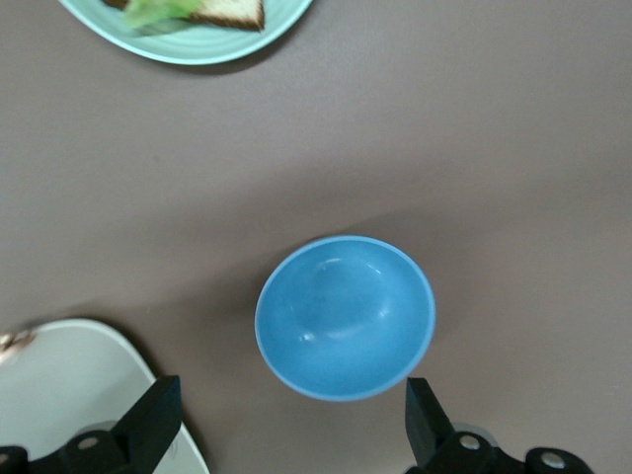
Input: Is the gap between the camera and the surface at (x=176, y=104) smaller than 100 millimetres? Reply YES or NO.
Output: NO
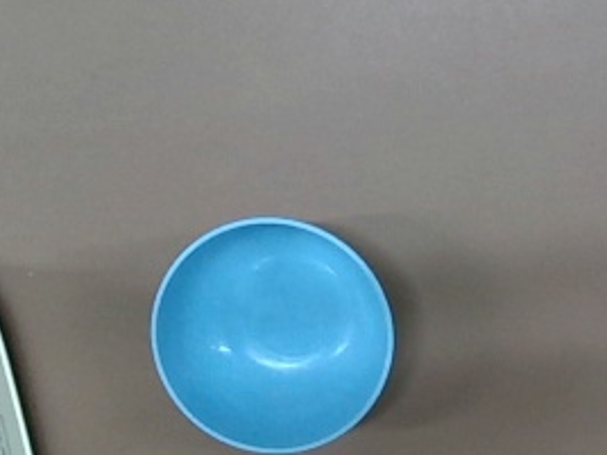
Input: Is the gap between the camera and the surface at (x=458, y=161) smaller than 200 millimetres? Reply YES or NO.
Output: NO
